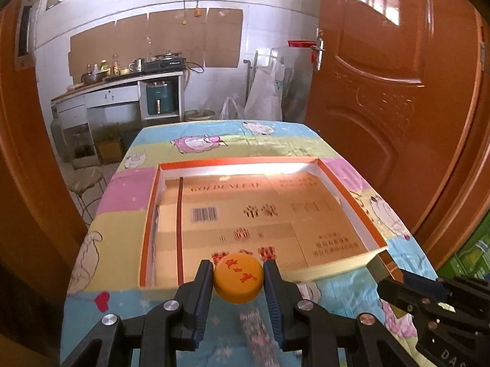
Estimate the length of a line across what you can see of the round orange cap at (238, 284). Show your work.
Real span ≈ 3.1 cm
Opposite edges: (238, 252), (238, 304)
Span in pixels = 304 - 252 = 52 px
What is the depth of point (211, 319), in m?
0.185
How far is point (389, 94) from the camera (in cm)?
47.6
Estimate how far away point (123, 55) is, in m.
1.328
